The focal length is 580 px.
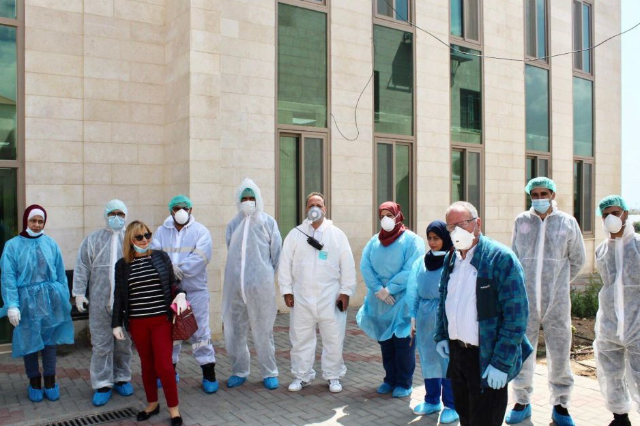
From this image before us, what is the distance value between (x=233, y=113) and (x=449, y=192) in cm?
490

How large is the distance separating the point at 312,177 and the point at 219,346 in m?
3.49

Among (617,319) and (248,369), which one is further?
(248,369)

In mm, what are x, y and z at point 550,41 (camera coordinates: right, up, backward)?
(5490, 4081, -13824)

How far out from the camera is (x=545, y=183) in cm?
482

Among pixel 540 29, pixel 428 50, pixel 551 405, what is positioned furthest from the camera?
pixel 540 29

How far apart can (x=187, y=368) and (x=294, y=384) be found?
1502 mm

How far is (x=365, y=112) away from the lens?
1033cm

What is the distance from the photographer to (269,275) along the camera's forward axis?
19.6 feet

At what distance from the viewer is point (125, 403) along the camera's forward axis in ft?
18.0

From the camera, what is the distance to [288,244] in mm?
5926

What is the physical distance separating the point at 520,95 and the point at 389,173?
4.36 metres

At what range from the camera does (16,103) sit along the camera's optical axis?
737 centimetres

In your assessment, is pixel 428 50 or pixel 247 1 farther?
pixel 428 50

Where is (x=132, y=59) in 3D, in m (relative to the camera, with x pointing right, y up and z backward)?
(-2.56, 2.10, -7.99)

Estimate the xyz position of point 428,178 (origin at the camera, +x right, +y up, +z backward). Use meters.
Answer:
(2.12, 0.66, -11.27)

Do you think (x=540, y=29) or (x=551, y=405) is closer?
(x=551, y=405)

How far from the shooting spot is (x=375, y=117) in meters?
10.6

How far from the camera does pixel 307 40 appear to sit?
9.75 m

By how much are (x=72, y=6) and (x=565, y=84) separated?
11340mm

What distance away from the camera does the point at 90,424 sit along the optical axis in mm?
4915

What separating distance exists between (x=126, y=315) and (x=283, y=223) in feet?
15.8

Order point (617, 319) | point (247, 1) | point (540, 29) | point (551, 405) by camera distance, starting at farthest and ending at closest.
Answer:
point (540, 29) → point (247, 1) → point (551, 405) → point (617, 319)
